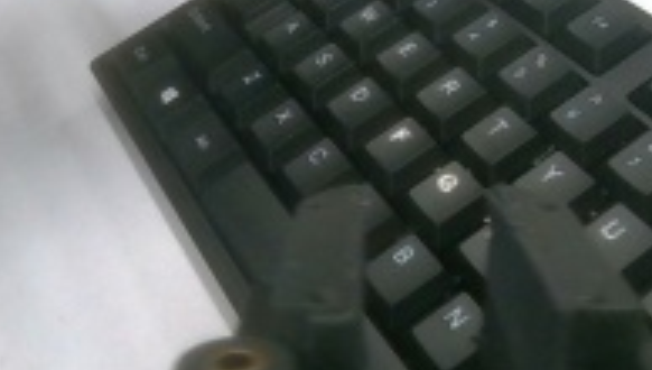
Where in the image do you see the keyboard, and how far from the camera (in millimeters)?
[593, 129], 164 millimeters

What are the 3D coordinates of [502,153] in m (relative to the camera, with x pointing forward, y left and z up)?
(0.168, -0.041, 0.007)

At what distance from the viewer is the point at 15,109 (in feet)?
0.838

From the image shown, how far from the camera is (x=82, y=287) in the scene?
0.666 ft

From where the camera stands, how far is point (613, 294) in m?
0.072

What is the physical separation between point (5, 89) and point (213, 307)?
0.428 ft

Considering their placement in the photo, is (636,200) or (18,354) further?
(18,354)

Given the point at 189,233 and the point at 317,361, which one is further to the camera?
the point at 189,233

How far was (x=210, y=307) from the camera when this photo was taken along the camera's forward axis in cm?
18.9

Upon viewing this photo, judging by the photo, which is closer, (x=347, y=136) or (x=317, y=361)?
(x=317, y=361)

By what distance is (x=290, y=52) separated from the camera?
21.0 cm

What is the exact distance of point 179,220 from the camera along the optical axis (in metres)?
0.209

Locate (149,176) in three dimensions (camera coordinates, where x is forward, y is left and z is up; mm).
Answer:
(221, 52, 2)

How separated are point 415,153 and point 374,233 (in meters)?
0.023

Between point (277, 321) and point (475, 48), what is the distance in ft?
0.436

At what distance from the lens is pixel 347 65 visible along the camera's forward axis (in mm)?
199

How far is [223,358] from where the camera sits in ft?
0.229

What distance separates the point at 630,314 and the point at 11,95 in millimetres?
240
